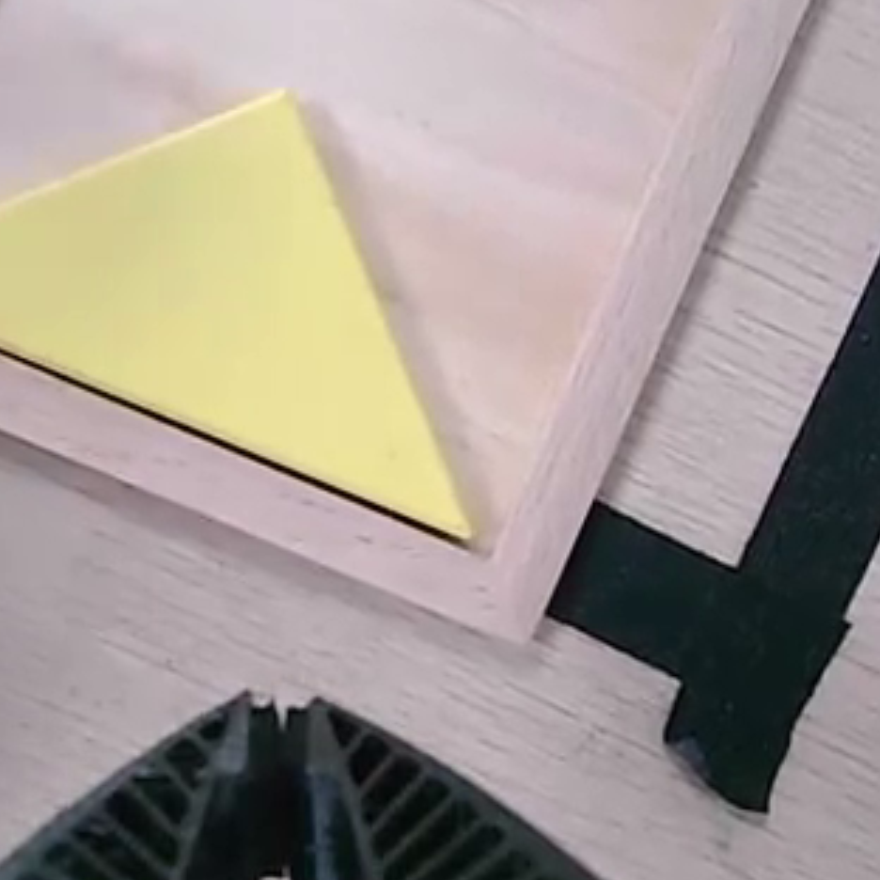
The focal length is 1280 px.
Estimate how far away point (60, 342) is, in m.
0.179
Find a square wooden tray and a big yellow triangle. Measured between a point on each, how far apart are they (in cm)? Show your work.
Square wooden tray: at (669, 277), depth ≈ 18.6 cm
Big yellow triangle: at (184, 289), depth ≈ 17.9 cm
Difference across the image ≈ 7.0 cm
Depth difference = 18.6 - 17.9 = 0.7 cm
Total distance = sqrt(difference across the image^2 + depth difference^2) = sqrt(7.0^2 + 0.7^2) = 7.0 cm
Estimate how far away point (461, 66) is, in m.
0.188
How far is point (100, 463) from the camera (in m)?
0.183
